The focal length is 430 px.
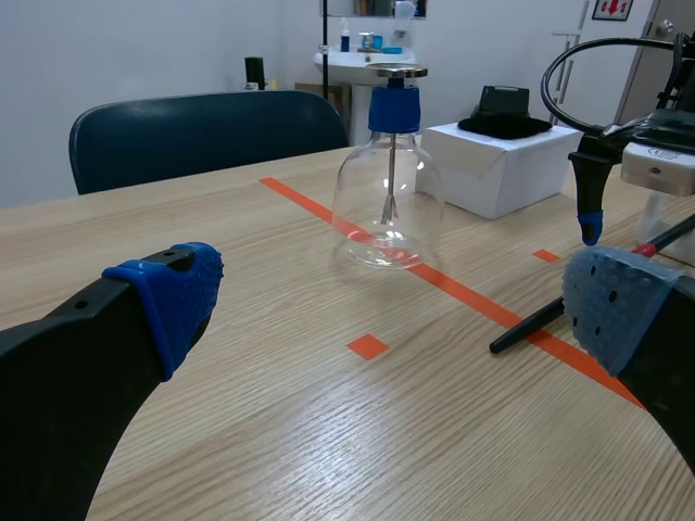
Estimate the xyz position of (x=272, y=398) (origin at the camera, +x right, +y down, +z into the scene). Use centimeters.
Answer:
(-4.3, 7.1, 23.1)

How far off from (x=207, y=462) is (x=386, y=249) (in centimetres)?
20.7

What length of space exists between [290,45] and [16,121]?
162.6 cm

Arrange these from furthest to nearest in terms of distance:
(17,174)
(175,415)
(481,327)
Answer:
(17,174)
(481,327)
(175,415)

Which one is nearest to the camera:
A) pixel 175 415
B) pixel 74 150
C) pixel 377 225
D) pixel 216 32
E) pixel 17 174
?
pixel 175 415

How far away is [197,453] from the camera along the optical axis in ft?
0.657

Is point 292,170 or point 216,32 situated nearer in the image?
point 292,170

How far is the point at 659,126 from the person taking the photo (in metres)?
0.246

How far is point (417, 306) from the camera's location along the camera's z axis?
31.1 cm

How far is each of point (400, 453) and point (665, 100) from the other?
29.6 centimetres

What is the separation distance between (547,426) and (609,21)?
2.731 m

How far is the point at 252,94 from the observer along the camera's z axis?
66.2 centimetres

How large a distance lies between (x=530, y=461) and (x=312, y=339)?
0.460 feet

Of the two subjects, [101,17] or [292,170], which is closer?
[292,170]

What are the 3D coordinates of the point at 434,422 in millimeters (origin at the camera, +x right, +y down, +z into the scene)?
(43, 80, 221)

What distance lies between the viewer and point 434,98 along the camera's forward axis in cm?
258.3

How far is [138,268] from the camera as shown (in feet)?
0.270

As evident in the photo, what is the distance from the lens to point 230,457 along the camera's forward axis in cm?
19.9

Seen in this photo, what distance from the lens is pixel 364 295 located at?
1.053 ft

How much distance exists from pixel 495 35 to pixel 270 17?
1258 millimetres

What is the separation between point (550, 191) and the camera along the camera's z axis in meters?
0.510

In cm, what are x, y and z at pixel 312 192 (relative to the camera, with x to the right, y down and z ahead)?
(-4.6, -8.9, 50.4)

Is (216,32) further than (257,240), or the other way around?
(216,32)
